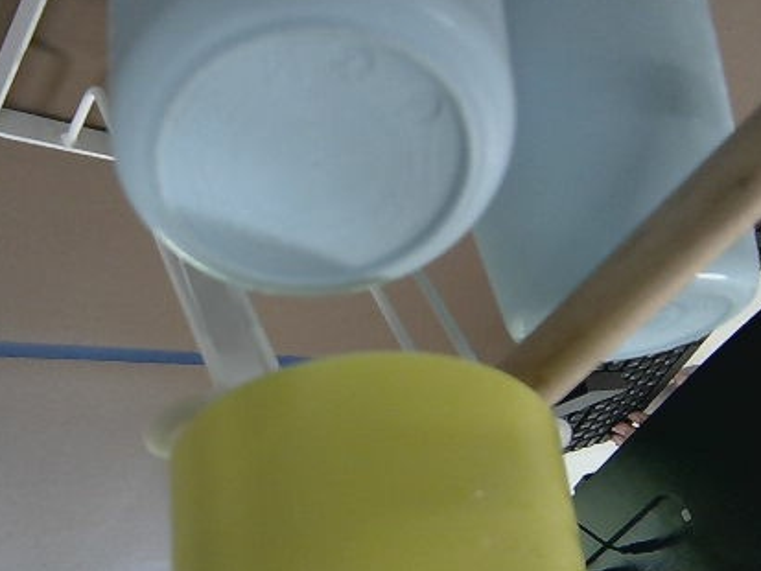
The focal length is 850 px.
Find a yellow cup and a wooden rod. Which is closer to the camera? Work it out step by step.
Yellow cup: pixel (376, 562), depth ≈ 10.3 cm
Wooden rod: pixel (717, 192), depth ≈ 13.7 cm
Comparison: 10.3 < 13.7
Answer: yellow cup
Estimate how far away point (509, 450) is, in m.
0.12
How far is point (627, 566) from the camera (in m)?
0.67
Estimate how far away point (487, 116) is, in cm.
11.5
